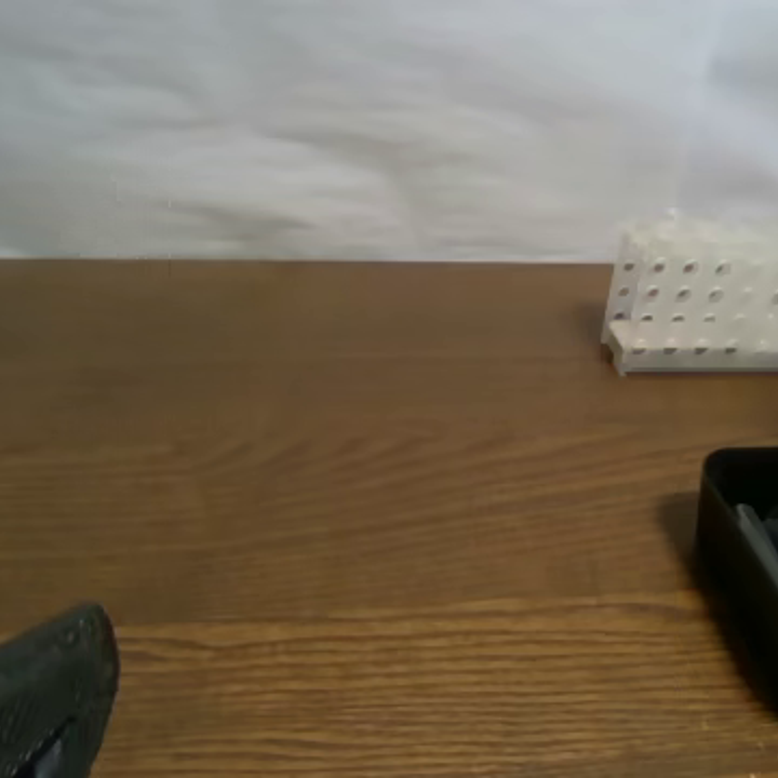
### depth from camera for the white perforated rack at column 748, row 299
Around 18.2 inches.

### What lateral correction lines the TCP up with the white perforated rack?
Roughly 7.3 inches right for the white perforated rack.

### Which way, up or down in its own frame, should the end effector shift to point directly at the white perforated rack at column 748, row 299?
Move down.

